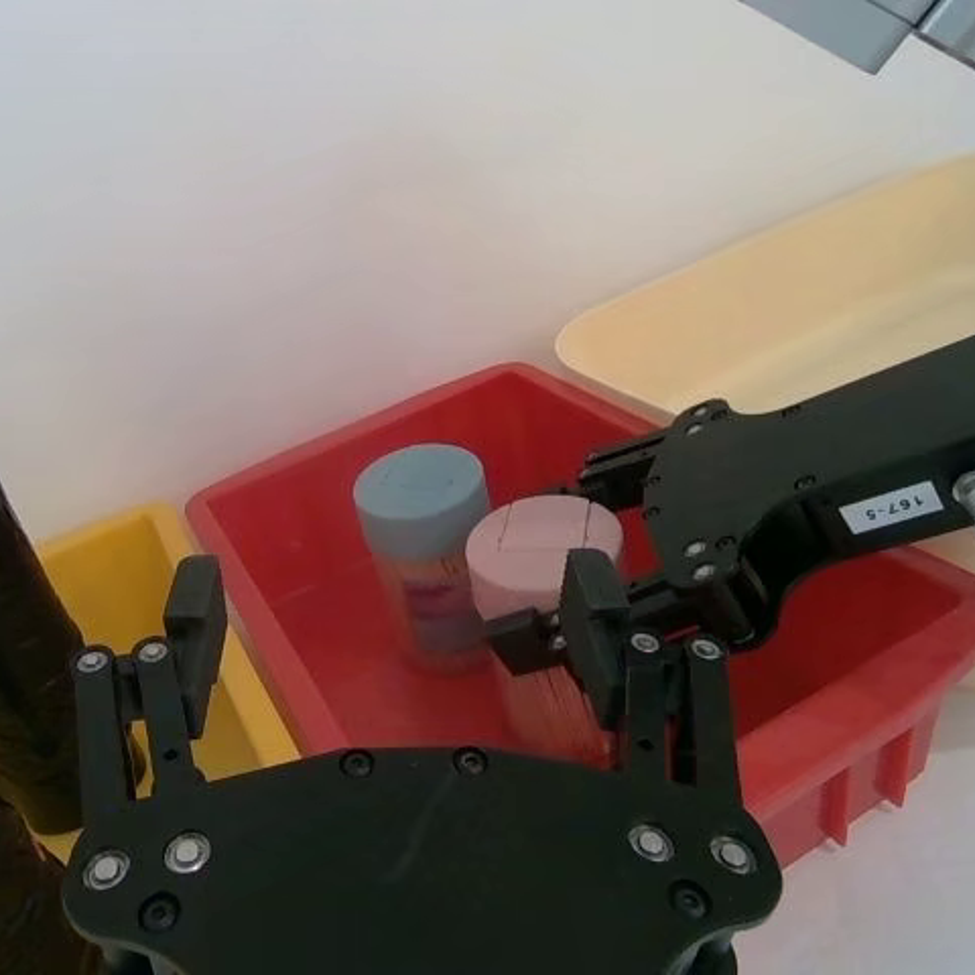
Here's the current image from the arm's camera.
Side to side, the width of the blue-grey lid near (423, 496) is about 2.0 inches.
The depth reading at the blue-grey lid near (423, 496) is 11.7 inches.
